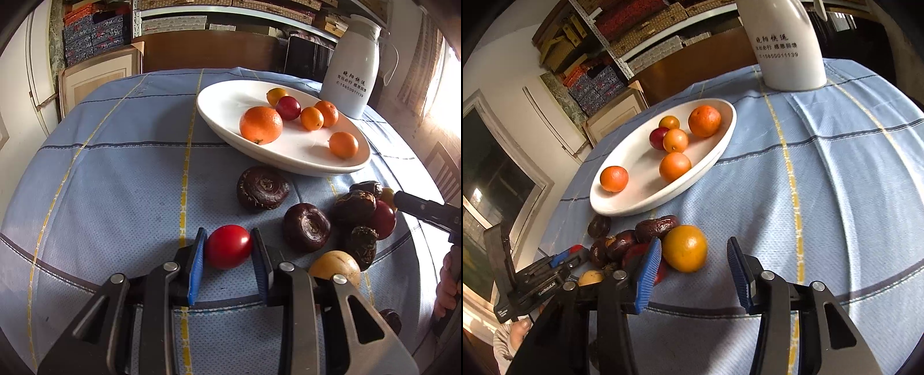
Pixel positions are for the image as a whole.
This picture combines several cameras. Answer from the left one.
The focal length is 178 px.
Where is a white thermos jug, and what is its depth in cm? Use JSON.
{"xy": [351, 78], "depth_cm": 28.3}
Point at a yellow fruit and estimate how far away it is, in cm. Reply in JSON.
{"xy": [334, 265], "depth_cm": 9.1}
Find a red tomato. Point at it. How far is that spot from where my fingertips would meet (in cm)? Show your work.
Where the fingertips would meet: at (227, 236), depth ≈ 13.1 cm
Red tomato: at (227, 246), depth ≈ 10.2 cm
Ahead = object depth − fingertip depth = 10.2 − 13.1 = -2.9 cm
Right of the fingertips ≈ 0.0 cm
Down from the fingertips ≈ -0.1 cm
Straight-line distance = √(ahead² + right² + down²) = √((-2.9)² + 0.0² + (-0.1)²) = 2.9 cm
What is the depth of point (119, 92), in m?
0.307
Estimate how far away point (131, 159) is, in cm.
17.3
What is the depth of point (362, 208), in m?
0.116
